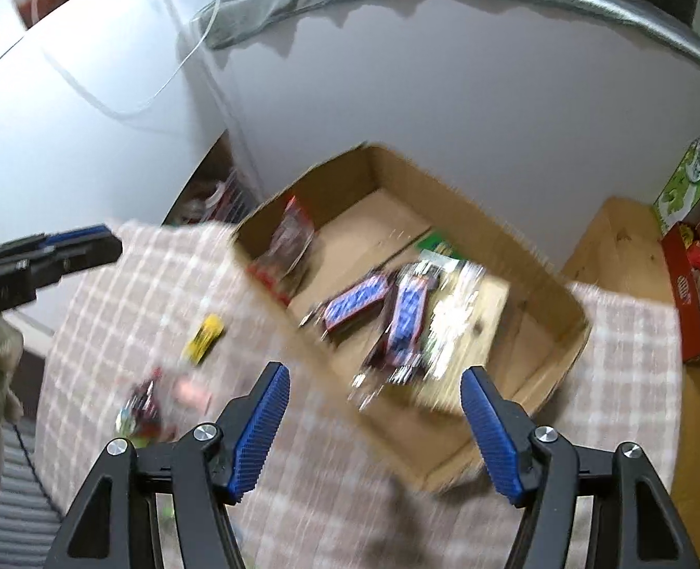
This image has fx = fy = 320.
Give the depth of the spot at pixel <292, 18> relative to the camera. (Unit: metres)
0.433 m

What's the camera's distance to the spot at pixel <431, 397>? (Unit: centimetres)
19.4 cm

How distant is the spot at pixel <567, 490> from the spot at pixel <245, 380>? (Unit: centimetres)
26.5 cm

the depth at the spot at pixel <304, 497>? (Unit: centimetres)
21.2 cm

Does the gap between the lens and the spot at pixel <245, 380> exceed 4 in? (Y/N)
Y

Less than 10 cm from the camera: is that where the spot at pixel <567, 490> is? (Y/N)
Y

